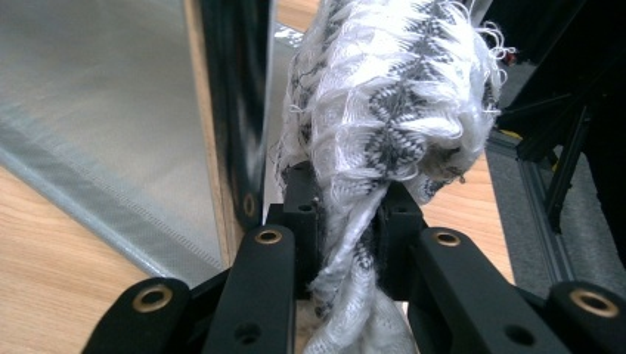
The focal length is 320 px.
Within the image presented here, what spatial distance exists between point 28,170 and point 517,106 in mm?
1395

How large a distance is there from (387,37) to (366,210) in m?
0.04

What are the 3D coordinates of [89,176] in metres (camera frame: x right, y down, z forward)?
(-0.138, 0.000, 0.196)

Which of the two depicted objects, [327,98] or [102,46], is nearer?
[327,98]

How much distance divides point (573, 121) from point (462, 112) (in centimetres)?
133.6

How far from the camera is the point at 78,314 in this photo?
5.83 inches

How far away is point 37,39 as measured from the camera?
0.903 feet

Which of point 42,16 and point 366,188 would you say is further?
point 42,16

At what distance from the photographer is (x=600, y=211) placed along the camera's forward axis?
1.14m

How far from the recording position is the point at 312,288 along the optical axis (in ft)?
0.27

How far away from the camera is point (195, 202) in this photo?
19.6 centimetres

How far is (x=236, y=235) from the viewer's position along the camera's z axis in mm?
94

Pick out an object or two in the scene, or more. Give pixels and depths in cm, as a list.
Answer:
- twisted black-and-white cloth (391, 103): 7.8 cm

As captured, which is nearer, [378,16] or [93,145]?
[378,16]

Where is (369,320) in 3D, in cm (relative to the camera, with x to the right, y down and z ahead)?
(1.5, 3.7, 8.1)

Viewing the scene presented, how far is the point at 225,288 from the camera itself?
57 mm

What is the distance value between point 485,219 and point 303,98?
0.18 m

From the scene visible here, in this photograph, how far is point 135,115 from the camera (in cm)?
23.5
